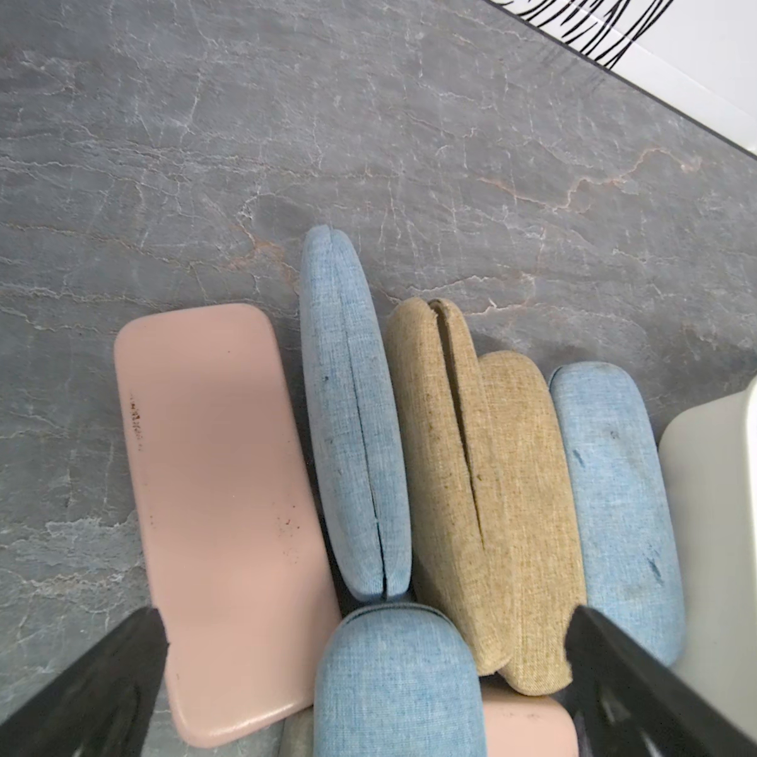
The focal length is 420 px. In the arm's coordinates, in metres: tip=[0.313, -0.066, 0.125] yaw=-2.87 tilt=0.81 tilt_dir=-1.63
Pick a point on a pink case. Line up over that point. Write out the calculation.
Pink case: pixel (231, 532)
Going straight down, the gripper lands at: (299, 574)
Error right in the image ≈ -0.029 m
Error up in the image ≈ 0.015 m
Image right, in the arm's axes = (cos(yaw), sin(yaw)) = (cos(-2.87), sin(-2.87)) = (-0.963, -0.268)
Image up, in the arm's axes = (-sin(yaw), cos(yaw)) = (0.268, -0.963)
Move = error right * image right + error up * image up = -0.029 * (-0.963, -0.268) + 0.015 * (0.268, -0.963) = (0.032, -0.007) m
New position = tip + move = (0.313, -0.066) + (0.032, -0.007) = (0.345, -0.073) m
Distance to move = sqrt(0.032^2 + (-0.007)^2) = 0.033 m
Lined up to begin with (within 0.02 m)? 0.033 >= 0.02, so no
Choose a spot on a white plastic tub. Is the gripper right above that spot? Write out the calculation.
White plastic tub: pixel (727, 648)
Going straight down, the gripper lands at: (299, 574)
Error right in the image ≈ 0.211 m
Error up in the image ≈ -0.039 m
Image right, in the arm's axes = (cos(yaw), sin(yaw)) = (cos(-2.87), sin(-2.87)) = (-0.963, -0.268)
Image up, in the arm's axes = (-sin(yaw), cos(yaw)) = (0.268, -0.963)
Move = error right * image right + error up * image up = 0.211 * (-0.963, -0.268) + (-0.039) * (0.268, -0.963) = (-0.214, -0.019) m
New position = tip + move = (0.313, -0.066) + (-0.214, -0.019) = (0.099, -0.085) m
Distance to move = sqrt((-0.214)^2 + (-0.019)^2) = 0.215 m
Lined up (within 0.02 m)? 0.215 >= 0.02, so no
